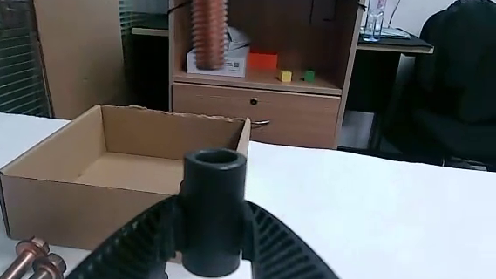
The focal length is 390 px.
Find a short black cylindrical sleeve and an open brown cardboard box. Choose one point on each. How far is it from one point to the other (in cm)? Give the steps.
Short black cylindrical sleeve: pixel (213, 199), depth: about 11.8 cm
Open brown cardboard box: pixel (77, 195), depth: about 25.8 cm
Offset in the image plane: about 9.4 cm
Depth offset = 25.8 - 11.8 = 14.0 cm
Straight-line distance = sqrt(offset in the image plane^2 + depth offset^2) = sqrt(9.4^2 + 14.0^2) = 16.9 cm
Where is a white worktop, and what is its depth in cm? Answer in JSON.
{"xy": [390, 202], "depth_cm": 35.9}
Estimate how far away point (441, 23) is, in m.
1.627
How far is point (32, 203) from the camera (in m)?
0.267
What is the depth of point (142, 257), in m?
0.102
